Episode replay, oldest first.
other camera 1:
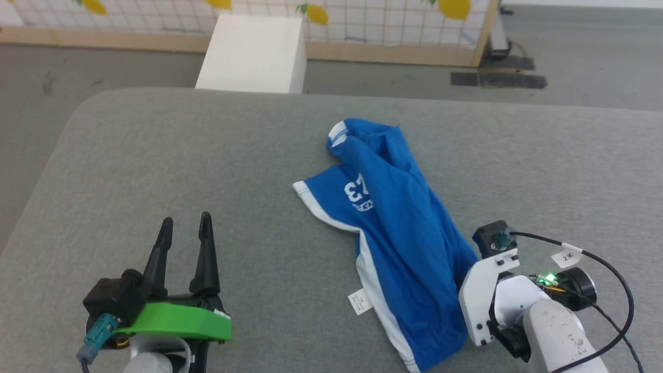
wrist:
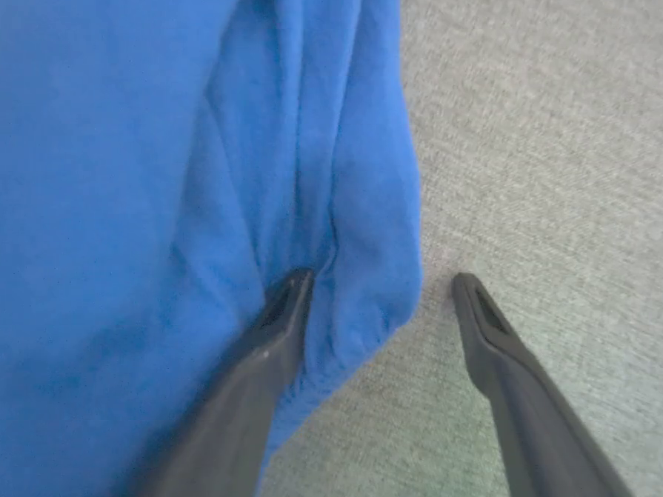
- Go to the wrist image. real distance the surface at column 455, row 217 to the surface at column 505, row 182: 0.018 m.
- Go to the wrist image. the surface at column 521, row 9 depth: 0.110 m.
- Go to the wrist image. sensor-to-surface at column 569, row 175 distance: 0.103 m.
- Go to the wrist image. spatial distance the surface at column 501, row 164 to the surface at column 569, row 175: 0.021 m.
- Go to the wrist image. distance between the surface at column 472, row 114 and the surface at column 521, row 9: 0.041 m.
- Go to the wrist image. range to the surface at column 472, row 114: 0.105 m.
